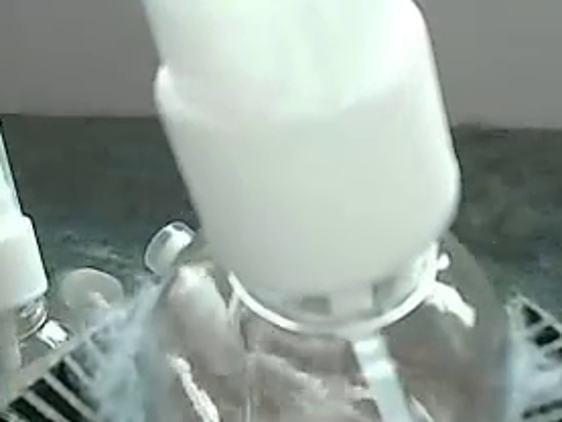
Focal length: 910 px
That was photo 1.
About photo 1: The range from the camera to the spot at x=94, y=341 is 118 mm.
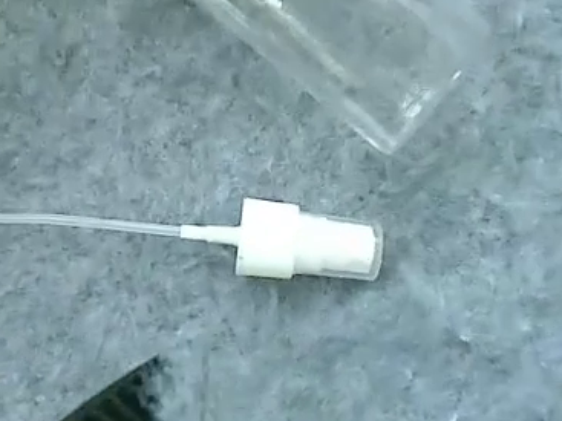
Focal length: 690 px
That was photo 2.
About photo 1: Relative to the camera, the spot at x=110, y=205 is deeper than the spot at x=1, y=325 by 234 mm.
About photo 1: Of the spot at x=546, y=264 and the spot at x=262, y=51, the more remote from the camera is the spot at x=546, y=264.
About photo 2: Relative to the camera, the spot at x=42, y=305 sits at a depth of 215 mm.
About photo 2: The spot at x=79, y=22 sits 211 mm from the camera.
